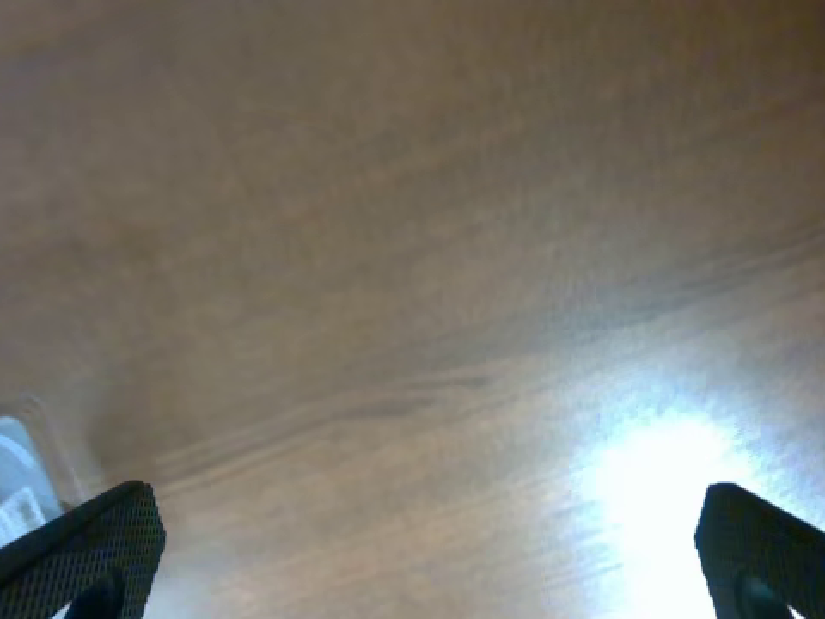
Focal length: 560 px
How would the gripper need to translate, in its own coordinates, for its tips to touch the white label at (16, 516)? left by 253 mm / down by 186 mm / forward by 181 mm
